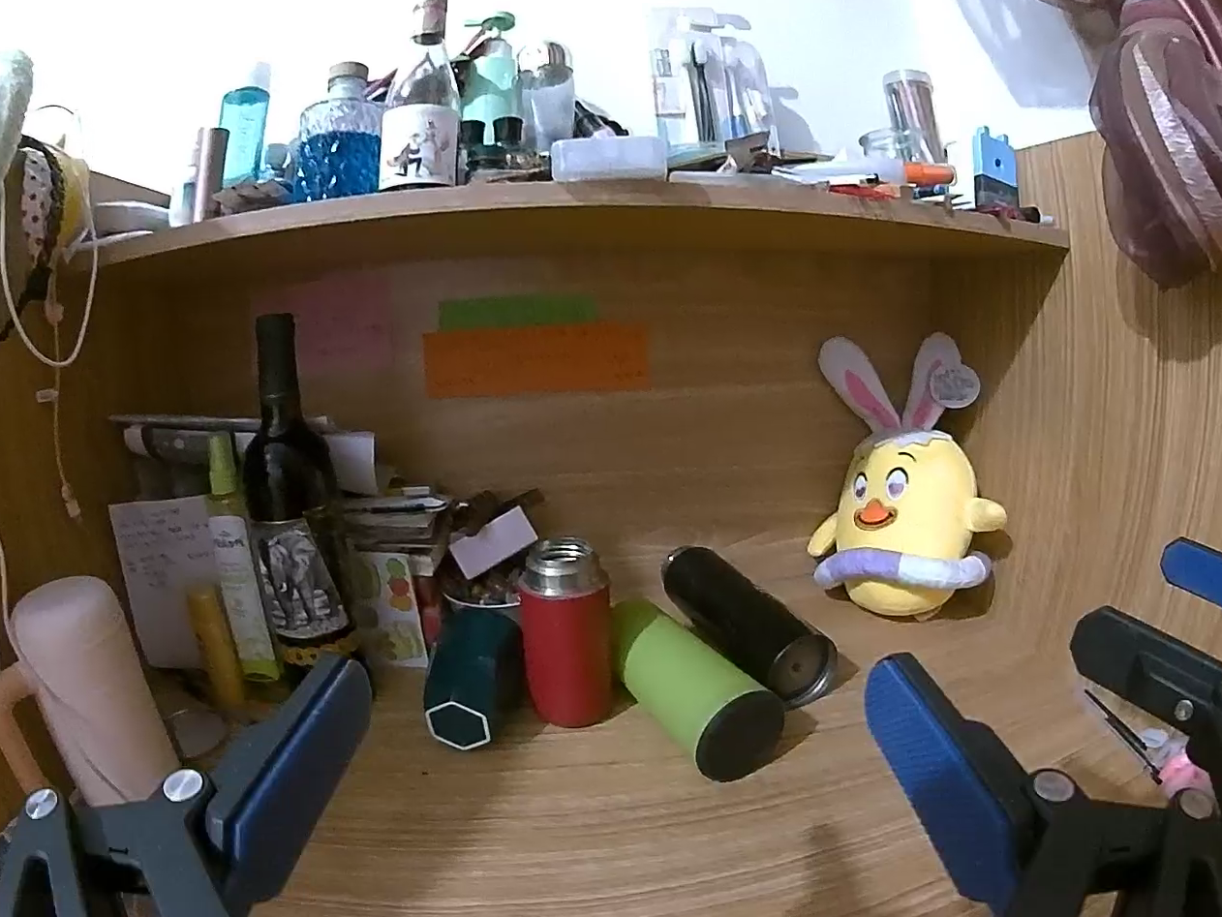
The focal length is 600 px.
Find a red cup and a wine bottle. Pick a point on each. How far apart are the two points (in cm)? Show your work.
Red cup: pixel (564, 639), depth ≈ 37.6 cm
Wine bottle: pixel (292, 504), depth ≈ 35.0 cm
Gap in the image plane ≈ 20.0 cm
Depth gap = 37.6 - 35.0 = 2.6 cm
Distance = sqrt(gap in the image plane^2 + depth gap^2) = sqrt(20.0^2 + 2.6^2) = 20.2 cm
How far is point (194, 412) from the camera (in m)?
0.487
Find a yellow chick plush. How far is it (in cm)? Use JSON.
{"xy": [905, 533], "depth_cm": 47.9}
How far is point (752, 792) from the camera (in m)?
0.326
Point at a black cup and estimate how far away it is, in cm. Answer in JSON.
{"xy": [748, 629], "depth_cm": 43.0}
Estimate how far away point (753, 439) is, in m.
0.591
